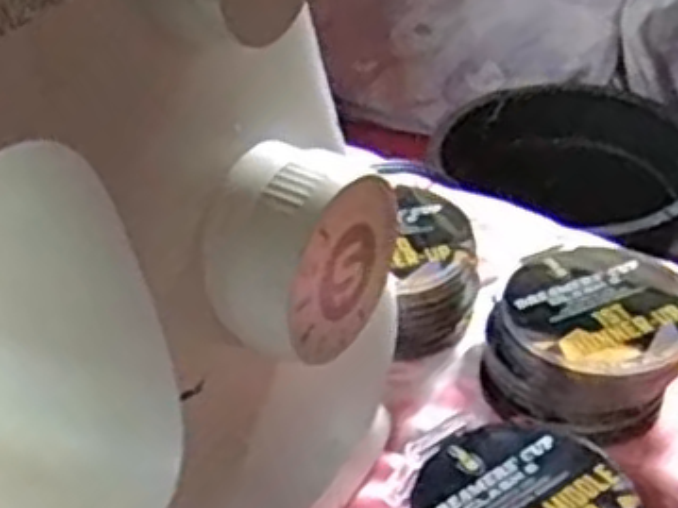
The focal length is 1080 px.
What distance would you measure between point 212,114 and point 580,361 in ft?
0.620

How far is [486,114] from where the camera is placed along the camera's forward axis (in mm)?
1452

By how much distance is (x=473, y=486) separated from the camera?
1.281ft

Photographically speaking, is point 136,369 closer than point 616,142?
Yes

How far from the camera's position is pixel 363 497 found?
425mm

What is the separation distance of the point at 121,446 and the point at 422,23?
1377 millimetres

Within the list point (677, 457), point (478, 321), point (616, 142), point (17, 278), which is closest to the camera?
point (17, 278)

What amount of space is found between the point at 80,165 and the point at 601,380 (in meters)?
0.237

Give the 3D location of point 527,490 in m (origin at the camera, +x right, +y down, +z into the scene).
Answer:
(0.065, 0.083, 0.388)

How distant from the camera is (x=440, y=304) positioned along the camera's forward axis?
0.476 metres

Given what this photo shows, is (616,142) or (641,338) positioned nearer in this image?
(641,338)

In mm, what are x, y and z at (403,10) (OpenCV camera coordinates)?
(89, -354, 1615)

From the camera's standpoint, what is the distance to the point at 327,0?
1616mm

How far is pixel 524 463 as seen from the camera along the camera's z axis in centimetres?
39.8

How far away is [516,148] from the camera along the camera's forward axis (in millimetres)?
1437

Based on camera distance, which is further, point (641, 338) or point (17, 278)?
point (641, 338)

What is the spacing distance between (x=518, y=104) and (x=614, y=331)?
0.989 m

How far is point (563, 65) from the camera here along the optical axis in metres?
1.578

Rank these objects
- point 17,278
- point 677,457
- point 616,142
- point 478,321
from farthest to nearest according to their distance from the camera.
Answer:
1. point 616,142
2. point 478,321
3. point 677,457
4. point 17,278

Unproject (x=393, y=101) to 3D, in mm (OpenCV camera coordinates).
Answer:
(82, -241, 1741)

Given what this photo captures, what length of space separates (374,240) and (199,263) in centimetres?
5.7

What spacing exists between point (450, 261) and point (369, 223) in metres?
0.148

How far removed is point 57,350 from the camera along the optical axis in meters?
0.323
